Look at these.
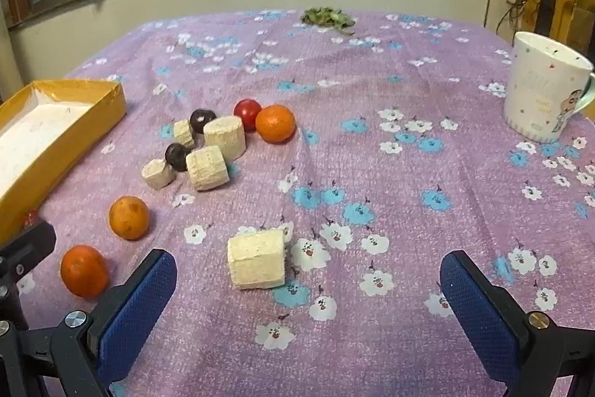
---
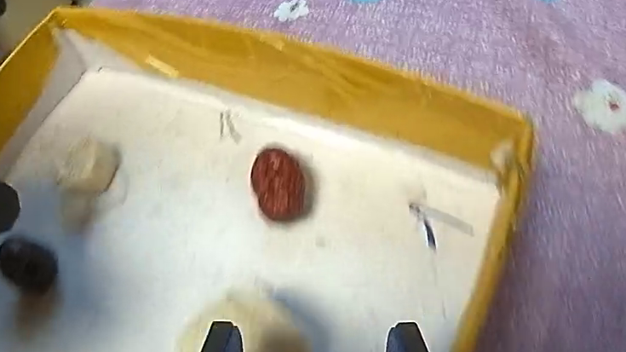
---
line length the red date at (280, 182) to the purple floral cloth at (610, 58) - 14.7 cm
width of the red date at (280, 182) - 2.2 cm
